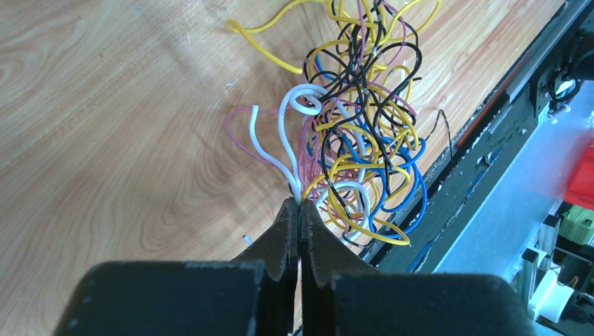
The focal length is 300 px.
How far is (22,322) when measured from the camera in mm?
133

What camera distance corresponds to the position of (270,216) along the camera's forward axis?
201 millimetres

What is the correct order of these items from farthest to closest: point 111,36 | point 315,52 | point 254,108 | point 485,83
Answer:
point 485,83
point 315,52
point 254,108
point 111,36

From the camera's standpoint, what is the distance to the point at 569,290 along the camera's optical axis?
84.3 cm

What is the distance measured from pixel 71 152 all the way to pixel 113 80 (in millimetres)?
34

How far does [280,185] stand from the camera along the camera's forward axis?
0.197 m

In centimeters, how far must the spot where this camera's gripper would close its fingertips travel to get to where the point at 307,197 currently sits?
1.0

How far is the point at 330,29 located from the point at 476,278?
17.6 cm

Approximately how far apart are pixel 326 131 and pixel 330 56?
5.2cm

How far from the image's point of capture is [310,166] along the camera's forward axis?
172 mm

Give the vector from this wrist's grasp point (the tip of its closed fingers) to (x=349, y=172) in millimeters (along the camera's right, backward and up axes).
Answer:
(28, -23, 16)

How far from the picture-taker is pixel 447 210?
0.363 m

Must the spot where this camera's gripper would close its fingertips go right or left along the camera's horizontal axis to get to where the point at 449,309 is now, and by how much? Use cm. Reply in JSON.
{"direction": "right", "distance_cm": 1.7}

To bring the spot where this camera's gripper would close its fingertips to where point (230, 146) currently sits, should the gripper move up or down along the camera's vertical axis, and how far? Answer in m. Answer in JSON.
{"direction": "up", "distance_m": 0.031}

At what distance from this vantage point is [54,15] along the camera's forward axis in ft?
0.353

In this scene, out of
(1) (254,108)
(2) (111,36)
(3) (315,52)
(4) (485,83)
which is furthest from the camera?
(4) (485,83)

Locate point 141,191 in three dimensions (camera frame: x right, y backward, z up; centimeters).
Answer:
(-7.8, -14.6, -1.0)

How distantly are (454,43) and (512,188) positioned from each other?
1.110 ft

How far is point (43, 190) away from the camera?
12.2cm

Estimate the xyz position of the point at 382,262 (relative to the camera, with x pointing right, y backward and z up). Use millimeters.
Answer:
(83, -311, -95)

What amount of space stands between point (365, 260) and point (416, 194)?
0.089 metres

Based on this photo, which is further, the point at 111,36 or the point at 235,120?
the point at 235,120

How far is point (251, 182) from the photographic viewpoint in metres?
0.183

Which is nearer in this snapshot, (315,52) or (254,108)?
(254,108)

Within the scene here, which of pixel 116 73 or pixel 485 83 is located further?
pixel 485 83

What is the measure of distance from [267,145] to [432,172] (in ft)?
0.701

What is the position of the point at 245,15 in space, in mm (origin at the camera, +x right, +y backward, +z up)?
(-28, -148, 76)
